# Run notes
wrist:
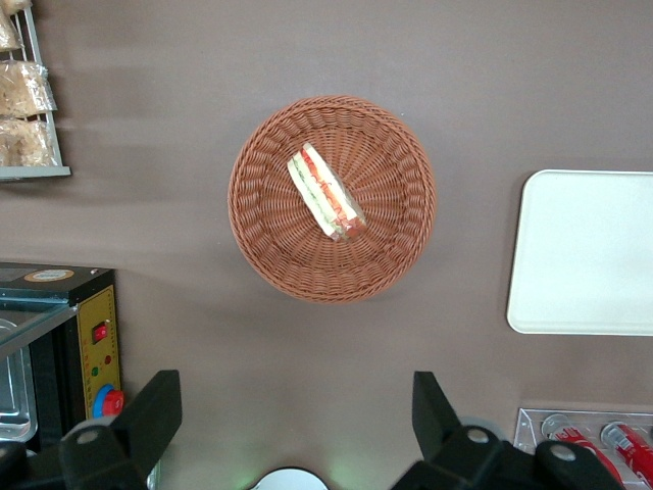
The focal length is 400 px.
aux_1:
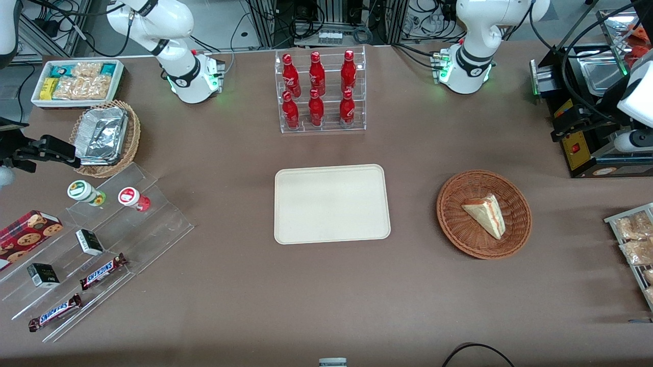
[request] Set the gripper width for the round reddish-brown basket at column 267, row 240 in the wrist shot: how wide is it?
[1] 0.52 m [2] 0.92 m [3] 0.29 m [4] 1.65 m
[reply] 3
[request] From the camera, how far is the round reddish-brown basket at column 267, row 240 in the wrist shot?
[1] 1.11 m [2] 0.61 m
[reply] 2
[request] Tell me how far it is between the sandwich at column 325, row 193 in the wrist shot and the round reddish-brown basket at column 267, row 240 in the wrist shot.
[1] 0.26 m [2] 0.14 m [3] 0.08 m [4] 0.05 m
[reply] 2
